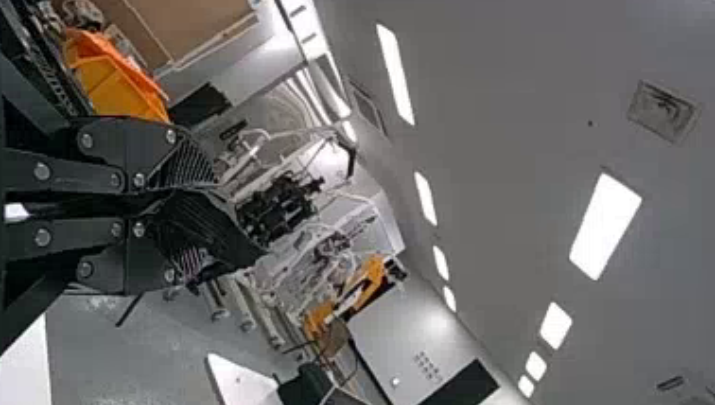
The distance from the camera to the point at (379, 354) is 7.10 metres.
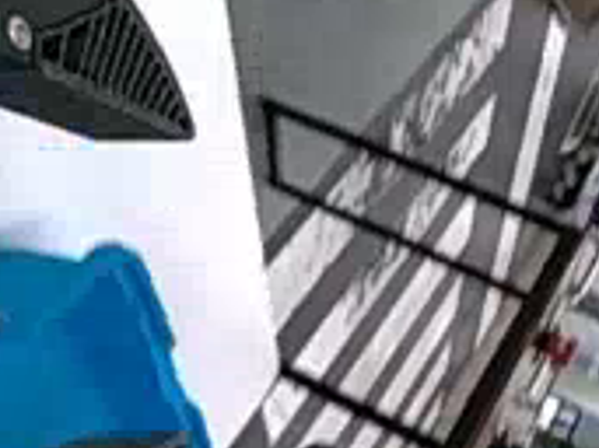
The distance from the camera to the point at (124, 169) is 0.52 metres.
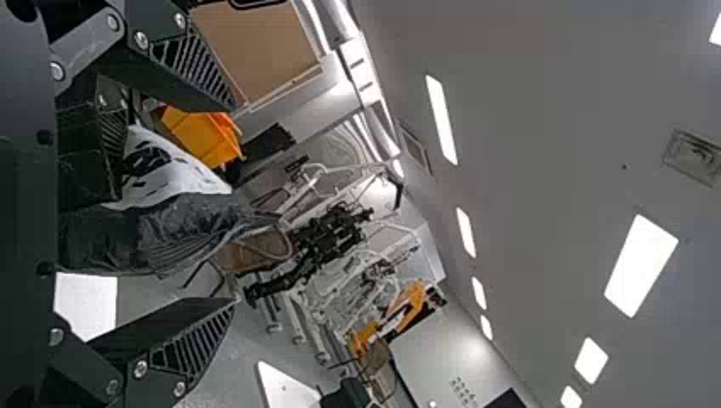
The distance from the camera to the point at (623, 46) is 1.82 metres.
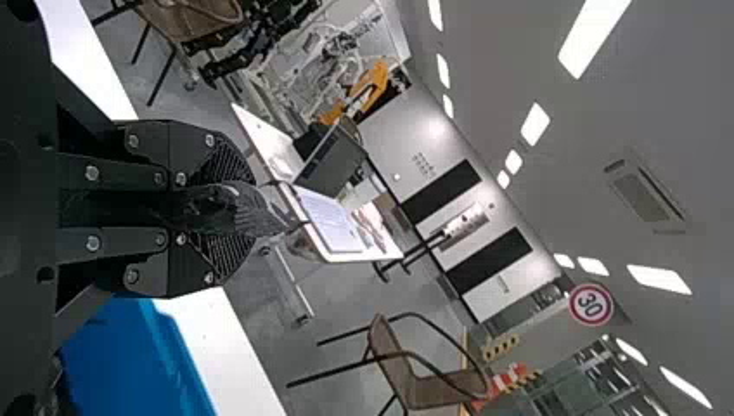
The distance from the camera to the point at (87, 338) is 0.26 metres.
